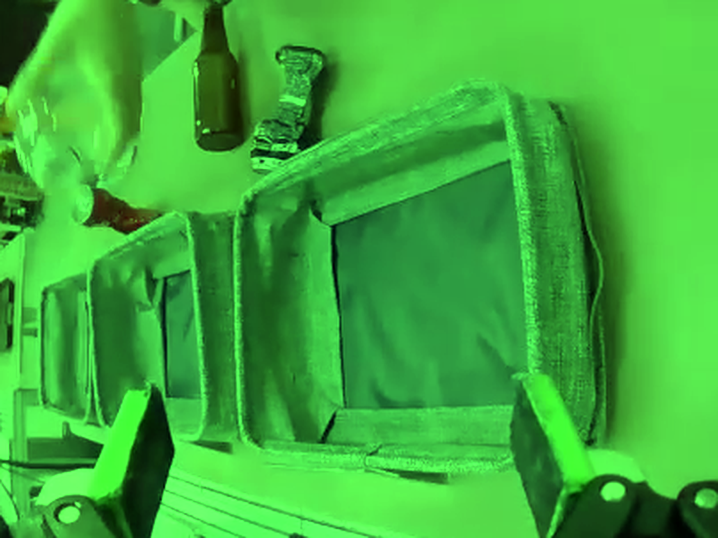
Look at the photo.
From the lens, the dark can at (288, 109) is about 58.6 centimetres away.
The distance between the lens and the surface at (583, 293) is 34.4 centimetres.
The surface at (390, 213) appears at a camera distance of 50.8 centimetres.
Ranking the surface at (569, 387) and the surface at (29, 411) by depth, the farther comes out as the surface at (29, 411).
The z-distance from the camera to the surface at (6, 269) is 242.6 centimetres.
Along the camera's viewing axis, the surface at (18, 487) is 202.8 centimetres out.
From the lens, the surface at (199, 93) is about 71.4 centimetres away.
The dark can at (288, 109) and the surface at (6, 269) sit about 233.1 centimetres from each other.
